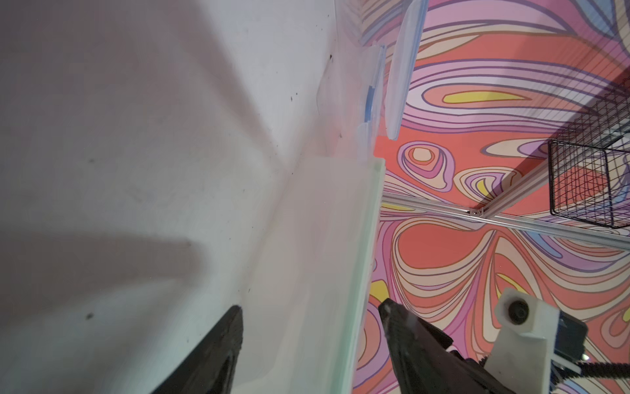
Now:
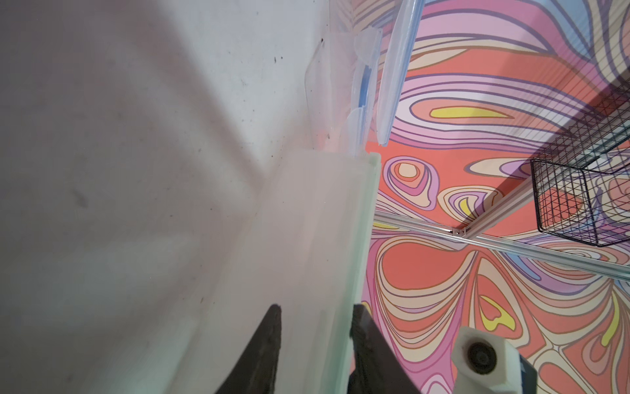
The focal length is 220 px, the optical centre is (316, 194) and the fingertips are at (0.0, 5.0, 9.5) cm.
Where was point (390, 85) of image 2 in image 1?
[396, 90]
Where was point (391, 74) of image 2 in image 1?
[397, 81]
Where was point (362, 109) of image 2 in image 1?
[367, 123]
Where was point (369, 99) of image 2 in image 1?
[374, 112]
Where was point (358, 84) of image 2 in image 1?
[363, 103]
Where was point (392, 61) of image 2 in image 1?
[397, 70]
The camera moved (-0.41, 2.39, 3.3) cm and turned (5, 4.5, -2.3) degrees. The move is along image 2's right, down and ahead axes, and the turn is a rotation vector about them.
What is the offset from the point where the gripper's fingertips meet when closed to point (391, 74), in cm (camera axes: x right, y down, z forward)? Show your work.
Same point in image 1: (397, 81)
Lens distortion: small
Corrected for the turn = (397, 81) rotated by (-5, -4.5, 2.3) degrees = (379, 109)
Shift in y = 109 - 74 = 35 px
Pixels from centre = 109 - 194 = -85 px
Depth = (focal length * move down - pixels from centre * move ahead) / shift = (220 * 2.39 - (-85) * 3.3) / 35 = (525.8 - (-280.5)) / 35 = 806.3 / 35 = 23.0 cm
Right of the camera: about 7.9 cm
Down from the camera: about -11.7 cm
From the fingertips = (right, down, depth) - fingertips = (7.9, -11.7, 23.0) - (0.0, 5.0, 9.5) = (7.9, -16.7, 13.5) cm
Is that point where the fingertips would close? no
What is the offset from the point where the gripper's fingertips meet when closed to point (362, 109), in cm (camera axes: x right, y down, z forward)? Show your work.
Same point in image 1: (367, 123)
Lens distortion: small
Corrected for the turn = (367, 123) rotated by (-5, -4.5, 2.3) degrees = (350, 146)
Shift in y = 146 - 109 = 37 px
Pixels from centre = 146 - 194 = -48 px
Depth = (focal length * move down - pixels from centre * move ahead) / shift = (220 * 2.39 - (-48) * 3.3) / 37 = (525.8 - (-158.4)) / 37 = 684.2 / 37 = 18.5 cm
Right of the camera: about 3.8 cm
Down from the camera: about -6.6 cm
From the fingertips = (right, down, depth) - fingertips = (3.8, -6.6, 18.5) - (0.0, 5.0, 9.5) = (3.8, -11.6, 9.0) cm
Is that point where the fingertips would close? no
